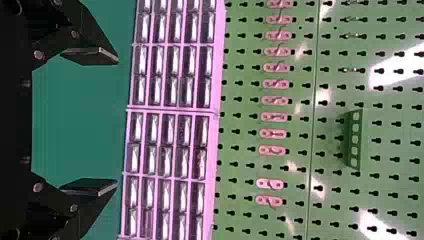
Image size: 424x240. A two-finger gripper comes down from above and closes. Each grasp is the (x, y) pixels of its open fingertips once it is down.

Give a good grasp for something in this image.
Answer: [[346, 131], [371, 132]]

